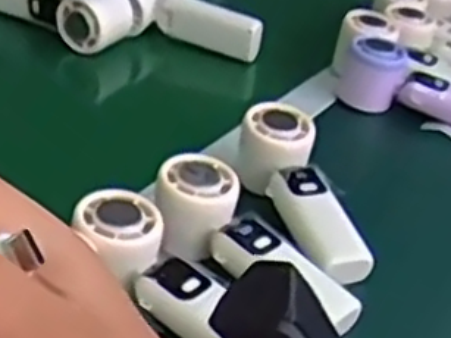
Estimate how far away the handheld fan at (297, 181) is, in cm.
64.7
